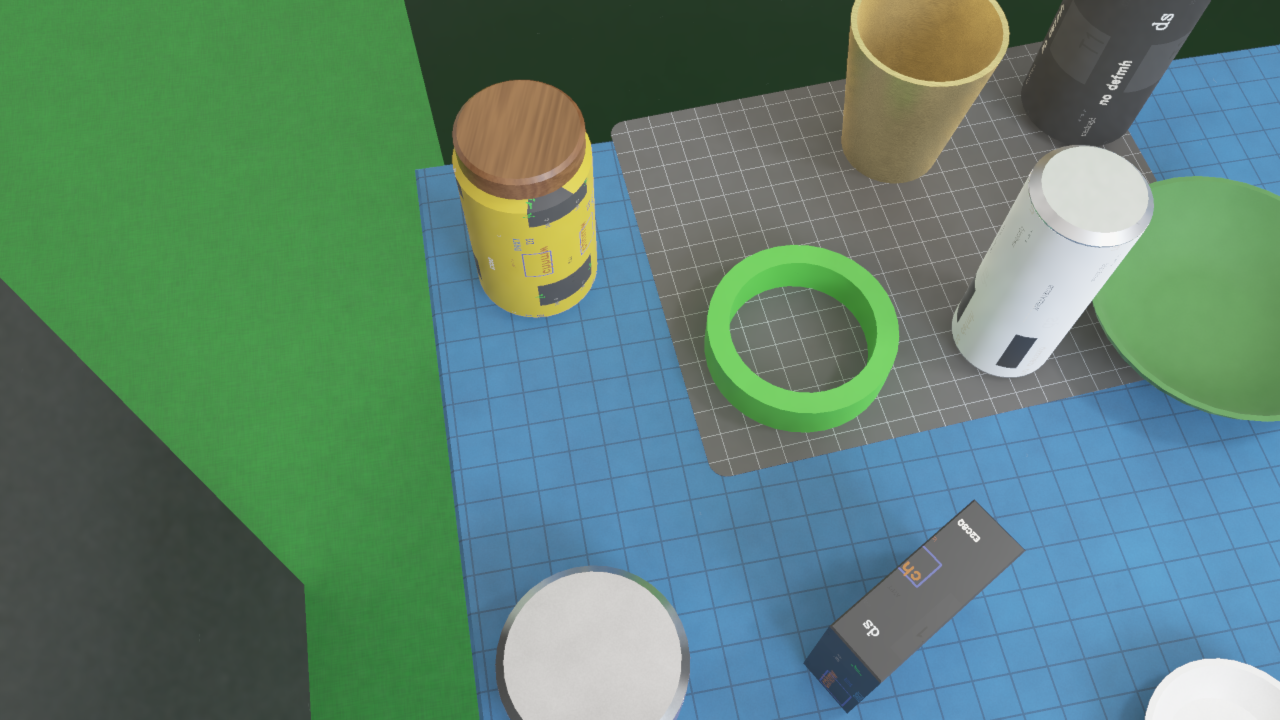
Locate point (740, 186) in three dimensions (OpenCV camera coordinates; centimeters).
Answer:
(5.8, -10.0, 62.7)

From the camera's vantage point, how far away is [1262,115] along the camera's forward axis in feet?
2.149

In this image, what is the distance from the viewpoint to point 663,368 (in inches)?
22.60

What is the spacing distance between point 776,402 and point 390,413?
938mm

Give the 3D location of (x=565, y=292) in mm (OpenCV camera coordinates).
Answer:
(-39, -35, 566)

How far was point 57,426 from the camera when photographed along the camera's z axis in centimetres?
71.0

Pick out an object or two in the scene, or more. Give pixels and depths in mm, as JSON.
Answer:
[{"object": "box", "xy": [911, 605], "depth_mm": 443}, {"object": "can", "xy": [1051, 258], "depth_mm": 473}]

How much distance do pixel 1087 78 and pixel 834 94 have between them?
14.2 centimetres

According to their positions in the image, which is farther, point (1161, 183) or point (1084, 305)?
point (1161, 183)

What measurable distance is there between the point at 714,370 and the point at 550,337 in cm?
9.0

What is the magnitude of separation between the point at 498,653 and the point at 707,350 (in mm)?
188

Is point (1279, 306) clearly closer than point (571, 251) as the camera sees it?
No

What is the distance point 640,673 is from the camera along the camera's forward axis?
46.8 cm

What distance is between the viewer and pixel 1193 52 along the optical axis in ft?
3.937

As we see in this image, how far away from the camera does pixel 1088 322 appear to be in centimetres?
58.9

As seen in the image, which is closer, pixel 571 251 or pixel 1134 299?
pixel 571 251

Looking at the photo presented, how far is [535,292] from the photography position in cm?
55.7

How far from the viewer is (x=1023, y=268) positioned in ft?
1.610
